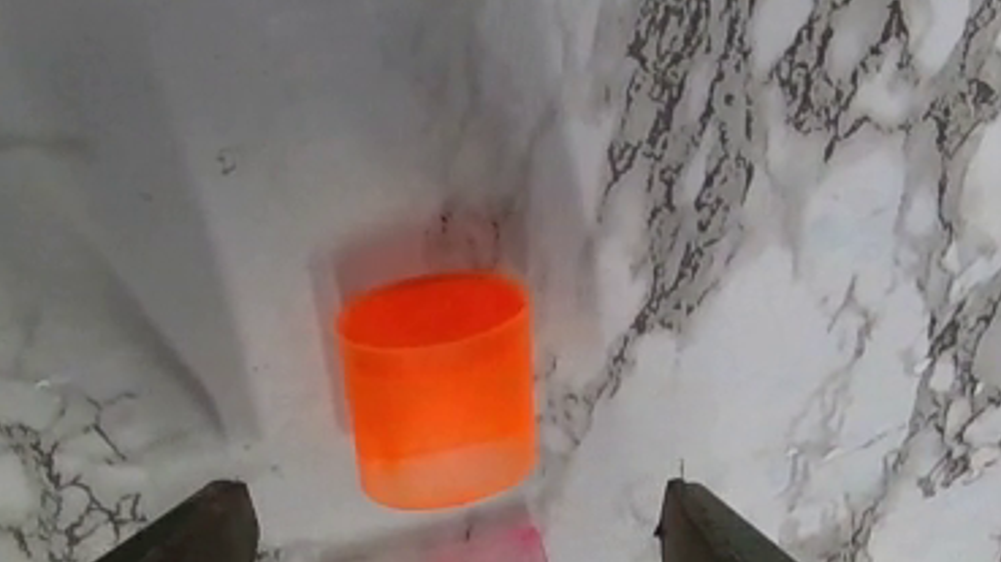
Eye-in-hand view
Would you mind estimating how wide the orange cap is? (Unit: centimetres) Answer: 2.5
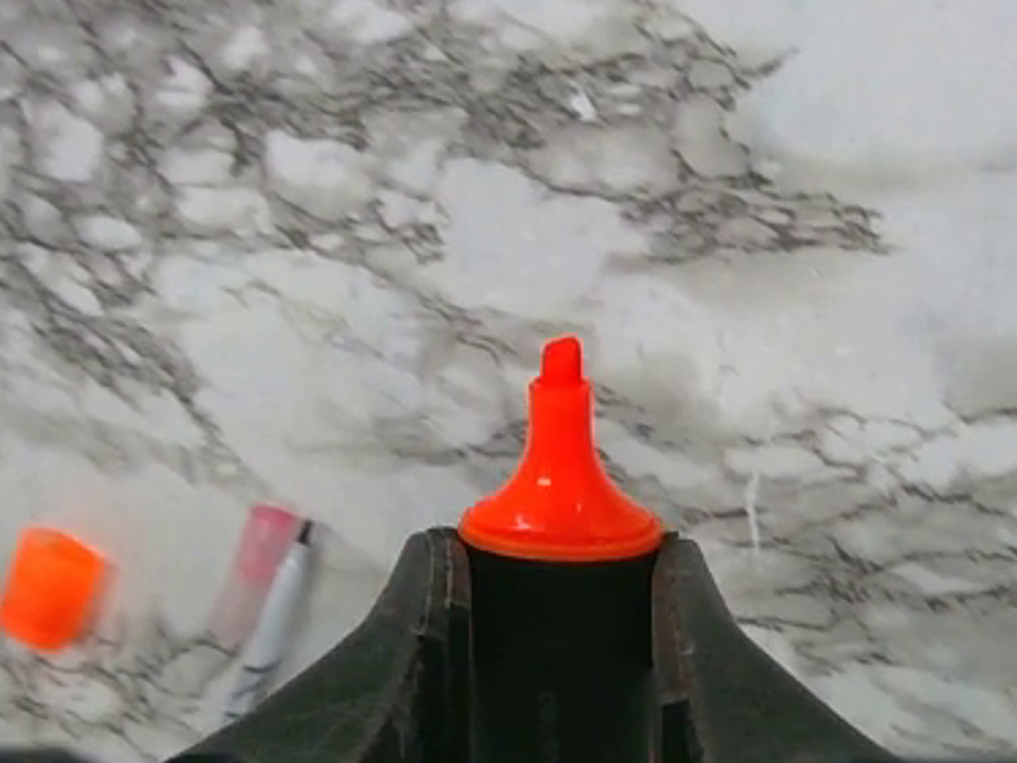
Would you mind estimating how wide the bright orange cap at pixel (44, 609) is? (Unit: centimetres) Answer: 2.9
